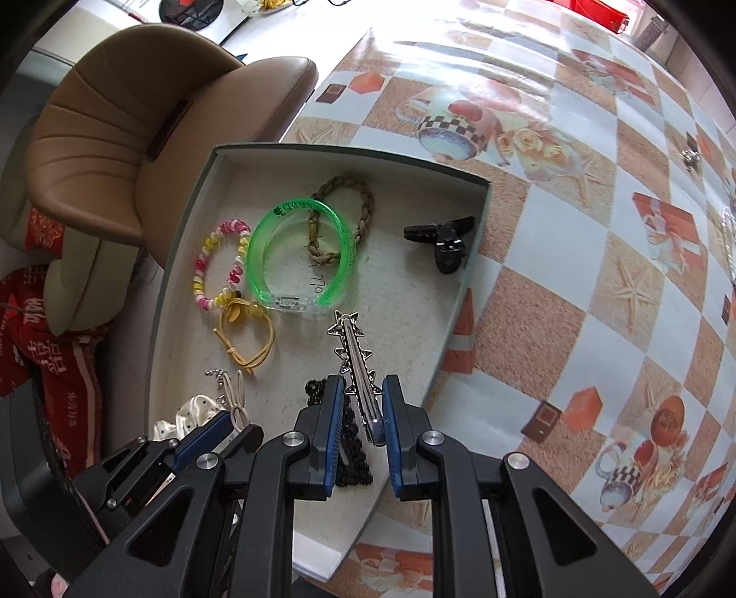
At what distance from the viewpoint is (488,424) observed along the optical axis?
15.5 centimetres

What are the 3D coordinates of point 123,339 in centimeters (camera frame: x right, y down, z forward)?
(-124.5, 13.0, 109.2)

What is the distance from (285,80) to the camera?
14.41 inches

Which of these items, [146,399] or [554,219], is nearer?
[554,219]

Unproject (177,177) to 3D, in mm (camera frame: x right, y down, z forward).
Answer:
(-356, -266, 417)

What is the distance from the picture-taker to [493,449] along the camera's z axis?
0.153 metres

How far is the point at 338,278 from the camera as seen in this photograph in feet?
0.523

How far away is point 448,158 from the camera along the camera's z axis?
16.7 cm

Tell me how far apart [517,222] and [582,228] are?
0.050m

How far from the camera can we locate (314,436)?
0.255 feet

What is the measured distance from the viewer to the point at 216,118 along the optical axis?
398 mm

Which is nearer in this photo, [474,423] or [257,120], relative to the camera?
[474,423]

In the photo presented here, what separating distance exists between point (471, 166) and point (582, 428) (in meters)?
0.194

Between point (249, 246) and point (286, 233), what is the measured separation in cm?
2.8

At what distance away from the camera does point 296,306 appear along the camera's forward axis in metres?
0.184

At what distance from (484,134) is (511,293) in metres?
0.116

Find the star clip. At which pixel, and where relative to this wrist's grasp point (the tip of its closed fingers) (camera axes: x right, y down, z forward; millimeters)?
(357, 364), offset (-3, -14, -1)

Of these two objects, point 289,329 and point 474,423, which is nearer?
point 474,423
